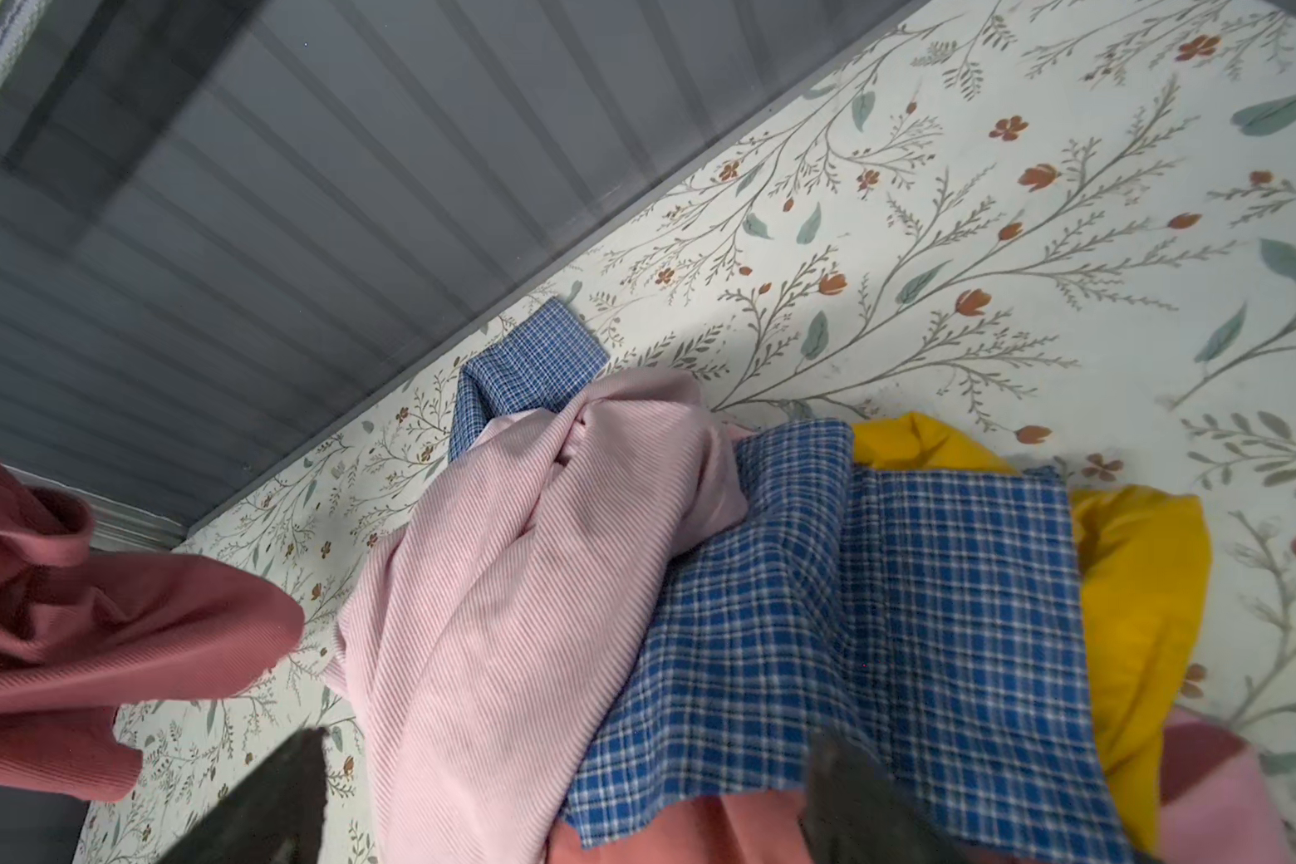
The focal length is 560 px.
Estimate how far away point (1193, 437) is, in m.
0.217
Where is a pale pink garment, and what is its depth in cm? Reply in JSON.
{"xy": [1223, 843], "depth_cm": 16.0}
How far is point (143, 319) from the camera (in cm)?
56.0
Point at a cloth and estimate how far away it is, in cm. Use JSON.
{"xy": [498, 608], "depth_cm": 19.2}
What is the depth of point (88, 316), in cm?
55.0
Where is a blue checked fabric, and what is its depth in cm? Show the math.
Pixel: (542, 362)
Edges: (451, 433), (586, 330)
Size in pixels = √((586 - 451)² + (433 - 330)²) = 170 px
Real size ≈ 13.5 cm
Depth = focal length × real size / size in pixels = 560 × 13.5 / 170 = 44.5 cm
